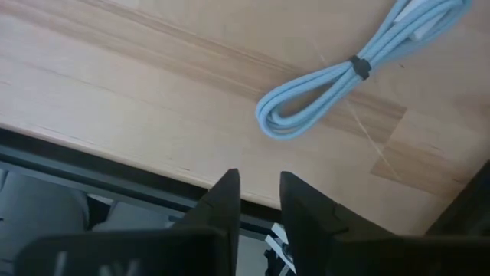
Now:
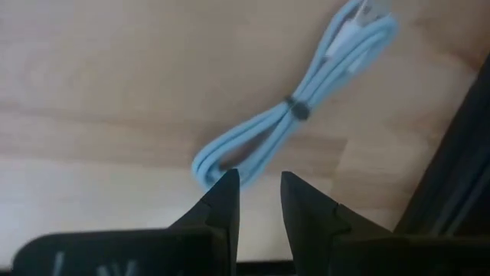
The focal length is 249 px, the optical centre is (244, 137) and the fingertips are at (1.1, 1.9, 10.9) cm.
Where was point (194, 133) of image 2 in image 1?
[272, 71]
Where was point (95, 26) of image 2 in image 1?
out of view
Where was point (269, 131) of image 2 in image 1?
[329, 84]
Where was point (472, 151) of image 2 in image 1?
out of view
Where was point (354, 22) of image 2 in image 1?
out of view
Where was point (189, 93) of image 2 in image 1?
[277, 33]
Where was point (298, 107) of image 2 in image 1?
[360, 66]
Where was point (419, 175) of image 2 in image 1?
[480, 165]
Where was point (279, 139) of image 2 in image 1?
[336, 94]
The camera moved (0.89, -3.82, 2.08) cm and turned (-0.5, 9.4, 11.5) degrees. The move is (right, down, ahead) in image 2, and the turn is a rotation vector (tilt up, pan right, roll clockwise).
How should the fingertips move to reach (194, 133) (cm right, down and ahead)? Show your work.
Match in image 1: (272, 71)
Lens distortion: small
Corrected for the turn = (272, 71) rotated by (0.5, -9.4, -11.5) degrees = (217, 69)
Parallax in y = 69 − 133 = -64 px
Pixels from centre = 69 − 137 = -68 px
Depth = (focal length × move down − pixels from centre × move ahead) / parallax = (249 × (-3.82) − (-68) × 2.08) / (-64) = (-951.18 − (-141.44)) / (-64) = -809.74 / (-64) = 12.7 cm
Right of the camera = (x − centre x) × depth / focal length = (194 − 244) × 12.7 / 249 = -2.6 cm
Down from the camera = (y − centre y) × depth / focal length = (133 − 137) × 12.7 / 249 = -0.2 cm
From the fingertips = (right, down, depth) − fingertips = (-2.6, -0.2, 12.7) − (1.1, 1.9, 10.9) = (-3.7, -2.1, 1.8) cm
Between the fingers? no
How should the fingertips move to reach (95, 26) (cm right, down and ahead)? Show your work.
Match in image 1: out of view, so can't triangulate
Depth by eye ≈ 9.5 cm
Right of the camera = (x − centre x) × depth / focal length = (95 − 244) × 9.5 / 249 = -5.7 cm
Down from the camera = (y − centre y) × depth / focal length = (26 − 137) × 9.5 / 249 = -4.2 cm
From the fingertips = (right, down, depth) − fingertips = (-5.7, -4.2, 9.5) − (1.1, 1.9, 10.9) = (-6.8, -6.1, -1.4) cm
Between the fingers? no
